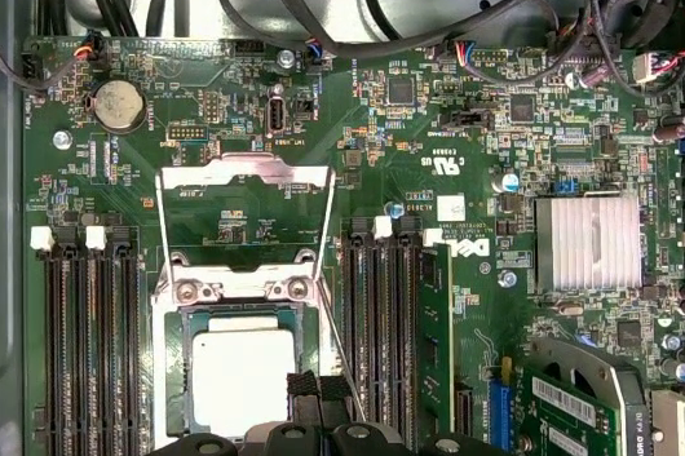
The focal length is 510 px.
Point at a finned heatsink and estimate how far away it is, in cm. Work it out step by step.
Position in the image: (587, 235)
Edges: (538, 244), (640, 241)
Size in the image = √((640 - 538)² + (244 - 241)²) = 102 px
Physical size ≈ 4.6 cm
Depth = focal length · physical size / size in the image = 510 · 4.6 / 102 = 23.0 cm
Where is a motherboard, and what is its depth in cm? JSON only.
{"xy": [251, 215], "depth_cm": 22.1}
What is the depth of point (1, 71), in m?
0.199
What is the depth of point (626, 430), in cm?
16.2
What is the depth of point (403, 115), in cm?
23.0
